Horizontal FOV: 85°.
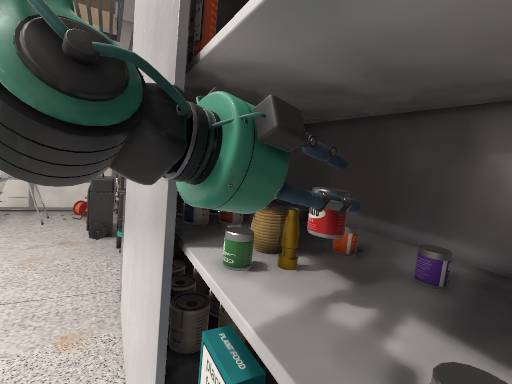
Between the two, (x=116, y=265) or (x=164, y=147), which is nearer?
(x=164, y=147)

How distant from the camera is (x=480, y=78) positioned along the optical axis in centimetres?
44.7

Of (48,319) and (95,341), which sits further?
(48,319)

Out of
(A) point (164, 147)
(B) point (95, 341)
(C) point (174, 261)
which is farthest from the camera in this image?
(B) point (95, 341)

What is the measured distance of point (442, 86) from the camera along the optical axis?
504mm

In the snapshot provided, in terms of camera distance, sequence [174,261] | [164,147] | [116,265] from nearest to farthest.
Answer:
[164,147]
[174,261]
[116,265]

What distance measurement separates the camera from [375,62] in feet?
1.392

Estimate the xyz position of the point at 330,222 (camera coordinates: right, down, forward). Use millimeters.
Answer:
(92, 38, 343)

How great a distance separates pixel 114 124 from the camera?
15.3 cm

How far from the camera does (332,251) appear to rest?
59.3 cm

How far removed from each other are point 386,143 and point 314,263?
46.9 cm

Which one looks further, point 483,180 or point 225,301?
point 483,180

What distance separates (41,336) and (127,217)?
3.285ft

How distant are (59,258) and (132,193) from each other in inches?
88.78

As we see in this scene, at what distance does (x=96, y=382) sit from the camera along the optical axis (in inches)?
53.79

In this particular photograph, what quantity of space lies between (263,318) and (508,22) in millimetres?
407

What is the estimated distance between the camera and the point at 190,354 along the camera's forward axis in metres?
0.751

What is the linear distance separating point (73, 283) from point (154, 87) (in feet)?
8.870

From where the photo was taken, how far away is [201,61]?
1.631 ft

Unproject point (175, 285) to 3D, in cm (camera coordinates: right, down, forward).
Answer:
(-25.6, 29.7, 88.2)

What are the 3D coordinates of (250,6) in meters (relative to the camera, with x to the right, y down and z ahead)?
(-0.006, -0.213, 0.318)

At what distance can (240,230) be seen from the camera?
45.5 cm

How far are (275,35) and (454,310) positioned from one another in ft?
1.452
